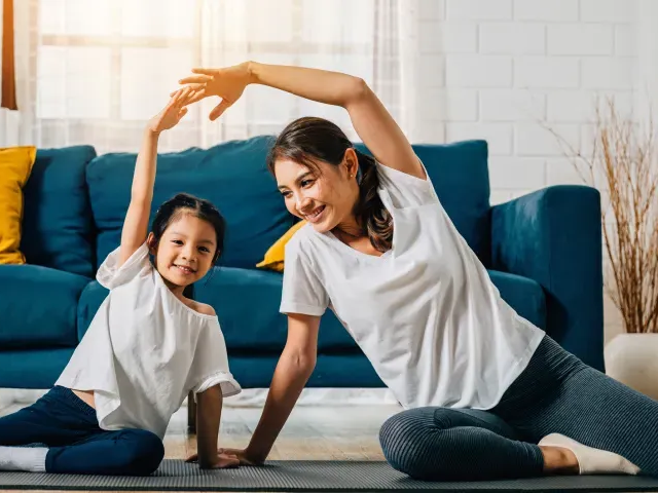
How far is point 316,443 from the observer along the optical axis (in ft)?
8.33

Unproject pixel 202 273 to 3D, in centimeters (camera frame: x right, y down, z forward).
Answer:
(-23, 5, 185)

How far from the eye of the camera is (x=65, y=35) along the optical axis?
12.9ft

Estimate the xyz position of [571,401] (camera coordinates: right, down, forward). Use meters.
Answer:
(0.43, 0.27, 1.81)

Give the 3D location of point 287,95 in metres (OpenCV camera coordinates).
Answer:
(-0.17, -0.61, 4.05)

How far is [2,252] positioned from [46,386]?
558mm

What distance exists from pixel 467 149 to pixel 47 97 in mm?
1728

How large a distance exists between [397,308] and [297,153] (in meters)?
0.32

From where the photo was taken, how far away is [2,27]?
3.91m

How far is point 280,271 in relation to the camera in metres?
2.76

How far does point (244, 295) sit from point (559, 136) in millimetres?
1994

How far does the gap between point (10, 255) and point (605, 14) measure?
8.43 feet

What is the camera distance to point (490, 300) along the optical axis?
5.90 ft

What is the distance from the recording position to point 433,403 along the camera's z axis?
5.75 ft

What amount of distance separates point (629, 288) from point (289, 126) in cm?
226

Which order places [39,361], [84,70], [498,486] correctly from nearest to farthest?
[498,486], [39,361], [84,70]

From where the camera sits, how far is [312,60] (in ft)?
13.2

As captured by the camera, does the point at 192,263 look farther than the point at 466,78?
No

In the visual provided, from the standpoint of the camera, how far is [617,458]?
178cm

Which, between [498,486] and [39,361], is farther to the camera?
[39,361]

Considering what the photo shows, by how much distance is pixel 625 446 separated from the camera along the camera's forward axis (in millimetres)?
1767

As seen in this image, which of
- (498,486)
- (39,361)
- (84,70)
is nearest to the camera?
(498,486)

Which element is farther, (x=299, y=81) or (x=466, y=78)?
(x=466, y=78)
